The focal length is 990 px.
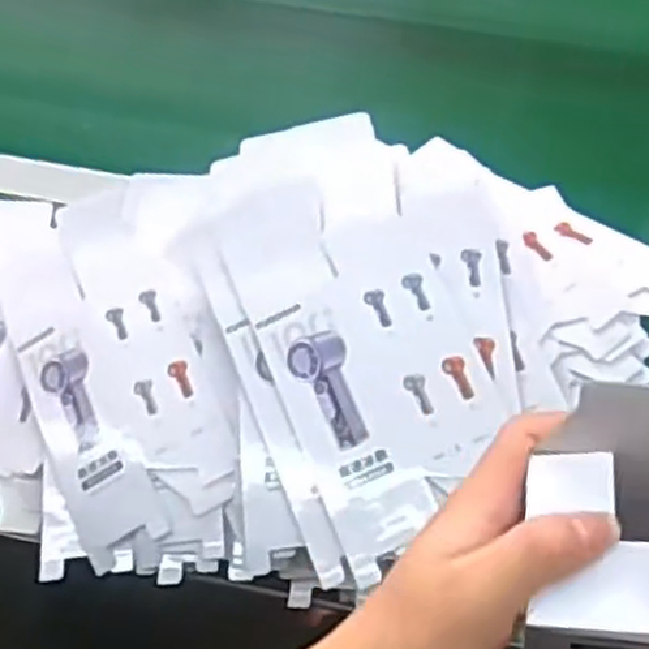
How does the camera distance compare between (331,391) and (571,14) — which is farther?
(571,14)

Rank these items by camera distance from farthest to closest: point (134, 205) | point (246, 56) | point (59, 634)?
1. point (59, 634)
2. point (246, 56)
3. point (134, 205)

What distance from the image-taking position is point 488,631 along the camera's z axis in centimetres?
35.6

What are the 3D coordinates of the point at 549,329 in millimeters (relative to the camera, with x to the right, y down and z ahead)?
(161, 3, 706)

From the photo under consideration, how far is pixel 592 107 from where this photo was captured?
0.957 m

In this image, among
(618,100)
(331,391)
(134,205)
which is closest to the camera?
(331,391)

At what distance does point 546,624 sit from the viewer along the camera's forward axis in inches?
13.94

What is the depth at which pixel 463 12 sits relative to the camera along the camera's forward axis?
1004mm

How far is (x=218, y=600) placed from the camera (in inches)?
55.00

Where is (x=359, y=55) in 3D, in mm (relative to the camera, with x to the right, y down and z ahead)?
(37, -282, 1043)

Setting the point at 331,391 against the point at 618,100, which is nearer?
the point at 331,391

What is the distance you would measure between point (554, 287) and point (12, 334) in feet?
1.434

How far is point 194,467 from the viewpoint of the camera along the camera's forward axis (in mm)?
726

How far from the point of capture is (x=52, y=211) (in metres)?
0.882

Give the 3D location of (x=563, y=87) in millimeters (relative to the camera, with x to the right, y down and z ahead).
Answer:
(235, -232, 969)

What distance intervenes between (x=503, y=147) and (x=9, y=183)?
1.578 feet

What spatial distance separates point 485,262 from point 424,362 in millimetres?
93

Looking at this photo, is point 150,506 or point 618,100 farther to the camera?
point 618,100

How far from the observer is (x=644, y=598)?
0.349 m

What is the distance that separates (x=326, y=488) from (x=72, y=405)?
0.759 feet

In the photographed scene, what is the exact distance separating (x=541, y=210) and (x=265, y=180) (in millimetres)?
219

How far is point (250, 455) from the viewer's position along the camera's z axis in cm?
69.1

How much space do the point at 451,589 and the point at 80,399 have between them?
0.478 meters
